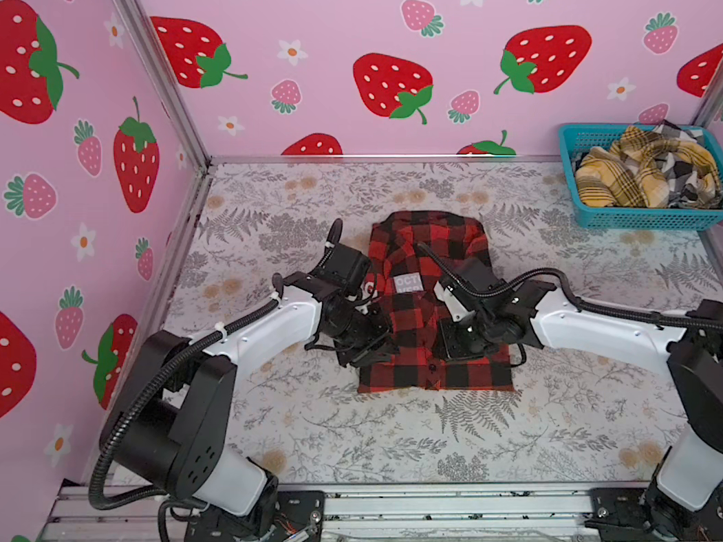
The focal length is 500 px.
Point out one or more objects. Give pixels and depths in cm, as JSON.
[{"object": "yellow plaid shirt", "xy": [664, 166], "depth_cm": 107.9}, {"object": "teal plastic basket", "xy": [576, 140], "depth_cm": 117.7}]
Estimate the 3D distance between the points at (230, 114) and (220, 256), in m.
0.343
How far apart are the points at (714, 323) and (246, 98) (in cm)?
98.8
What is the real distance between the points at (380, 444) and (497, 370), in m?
0.231
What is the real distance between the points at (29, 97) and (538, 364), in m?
0.919
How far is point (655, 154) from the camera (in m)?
1.102
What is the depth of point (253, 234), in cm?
109.9
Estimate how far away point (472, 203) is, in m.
1.154
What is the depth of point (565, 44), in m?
1.043
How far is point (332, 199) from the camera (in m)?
1.159
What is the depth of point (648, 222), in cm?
106.4
